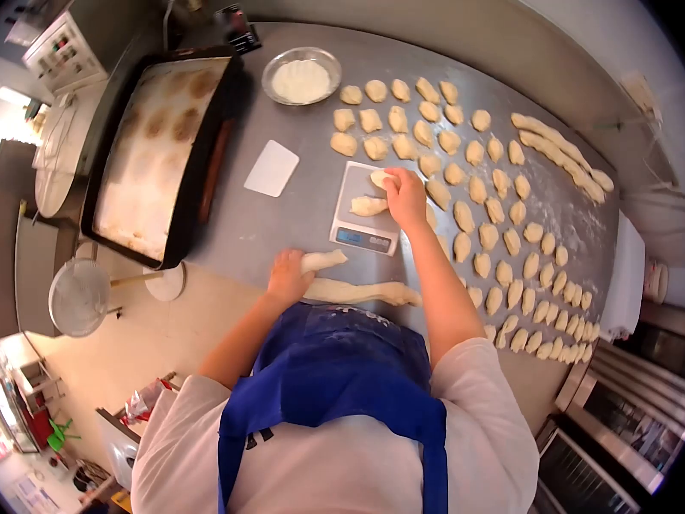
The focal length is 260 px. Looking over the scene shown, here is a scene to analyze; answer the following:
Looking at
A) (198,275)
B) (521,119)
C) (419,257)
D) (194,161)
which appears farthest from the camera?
(198,275)

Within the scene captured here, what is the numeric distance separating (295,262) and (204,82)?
1.755ft

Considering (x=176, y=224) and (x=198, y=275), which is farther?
(x=198, y=275)

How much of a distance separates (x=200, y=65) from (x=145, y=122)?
0.228 m

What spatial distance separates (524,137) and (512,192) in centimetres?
18.7

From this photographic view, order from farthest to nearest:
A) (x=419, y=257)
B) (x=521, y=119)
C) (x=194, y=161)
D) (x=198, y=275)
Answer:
(x=198, y=275) > (x=521, y=119) > (x=194, y=161) > (x=419, y=257)

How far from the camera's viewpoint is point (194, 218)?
1.840 feet

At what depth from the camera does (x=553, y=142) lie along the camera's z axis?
0.530 meters

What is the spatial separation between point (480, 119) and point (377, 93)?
0.939 ft

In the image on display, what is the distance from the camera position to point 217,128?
1.740 feet

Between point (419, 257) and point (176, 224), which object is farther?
point (176, 224)

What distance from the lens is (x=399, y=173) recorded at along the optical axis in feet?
1.599

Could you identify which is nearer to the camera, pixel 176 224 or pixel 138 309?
pixel 176 224

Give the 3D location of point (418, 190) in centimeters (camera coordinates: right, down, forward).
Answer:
(14.5, -12.5, 47.3)

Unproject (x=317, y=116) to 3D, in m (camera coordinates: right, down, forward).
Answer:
(-0.058, -0.345, 0.578)

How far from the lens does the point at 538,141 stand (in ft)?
1.797

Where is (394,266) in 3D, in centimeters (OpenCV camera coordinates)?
(12.3, 2.2, 60.9)

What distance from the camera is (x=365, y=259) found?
1.967 feet

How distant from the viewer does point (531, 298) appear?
23.16 inches

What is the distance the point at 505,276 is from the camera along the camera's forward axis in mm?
585

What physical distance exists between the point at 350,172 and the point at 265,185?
0.654ft

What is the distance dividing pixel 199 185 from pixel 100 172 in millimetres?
402

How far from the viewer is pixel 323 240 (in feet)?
1.938
